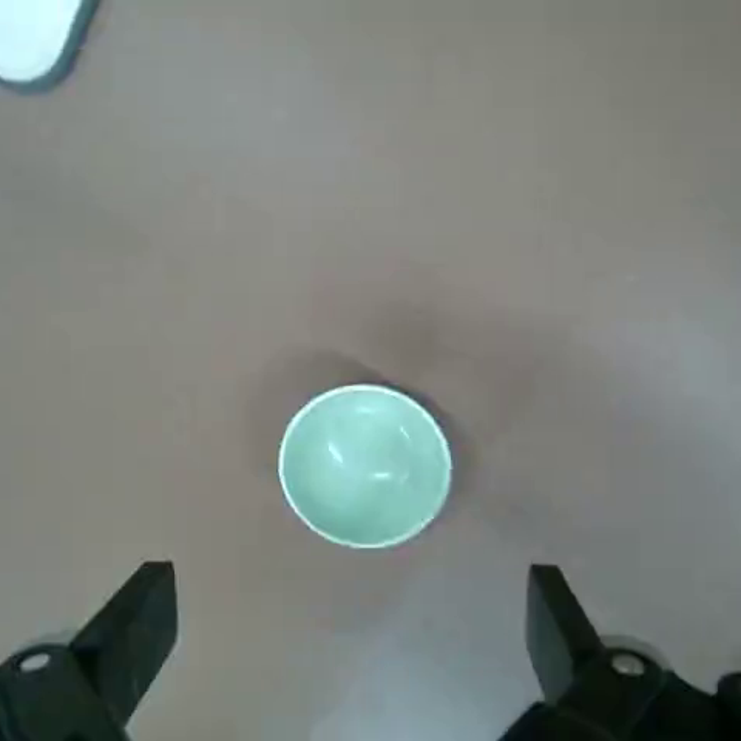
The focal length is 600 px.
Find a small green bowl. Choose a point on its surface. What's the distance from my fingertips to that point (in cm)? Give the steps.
Where the fingertips would meet: pixel (355, 573), depth ≈ 15.6 cm
Small green bowl: pixel (365, 462), depth ≈ 46.8 cm
Ahead = object depth - fingertip depth = 46.8 - 15.6 = 31.2 cm
Right of the fingertips ≈ -0.9 cm
Down from the fingertips ≈ 1.4 cm
Distance = √(ahead² + right² + down²) = √(31.2² + (-0.9)² + 1.4²) = 31.2 cm
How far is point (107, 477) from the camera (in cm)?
48.9
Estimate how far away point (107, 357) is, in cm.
46.7
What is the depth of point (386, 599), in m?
0.503
